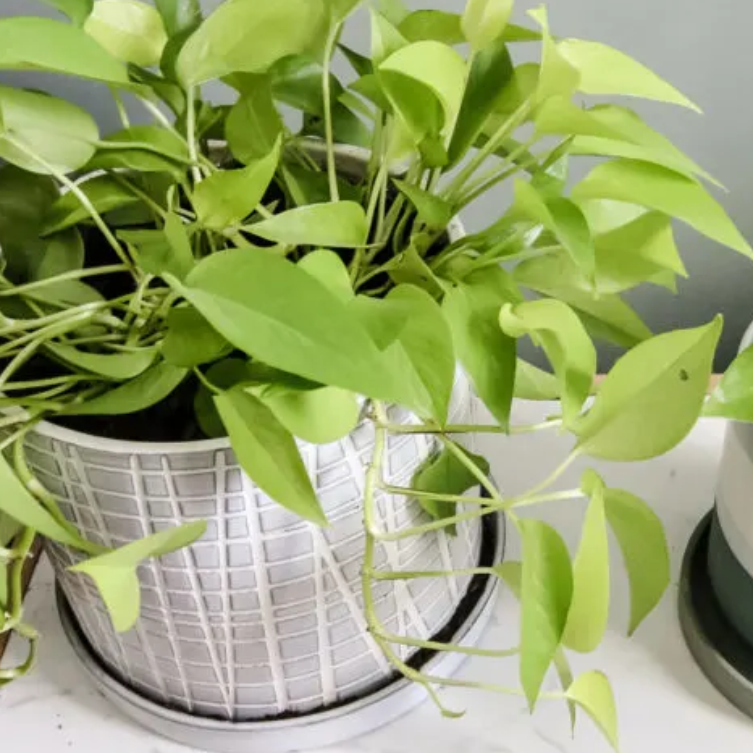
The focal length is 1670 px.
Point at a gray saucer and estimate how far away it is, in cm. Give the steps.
Pixel: (317, 719)
Opposite edges: (128, 716), (485, 624)
Apparent size = √((485 - 128)² + (716 - 624)²) = 369 px
True size ≈ 16.6 cm
Depth = focal length · true size / apparent size = 1670 · 16.6 / 369 = 75.1 cm
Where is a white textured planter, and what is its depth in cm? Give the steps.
Pixel: (251, 569)
Opposite edges: (46, 543), (459, 600)
Apparent size = √((459 - 46)² + (600 - 543)²) = 417 px
True size ≈ 17.1 cm
Depth = focal length · true size / apparent size = 1670 · 17.1 / 417 = 68.5 cm
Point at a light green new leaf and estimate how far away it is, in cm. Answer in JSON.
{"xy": [25, 50], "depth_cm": 58.7}
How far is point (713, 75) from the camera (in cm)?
90.0
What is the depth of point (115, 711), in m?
0.776
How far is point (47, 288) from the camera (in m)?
0.670
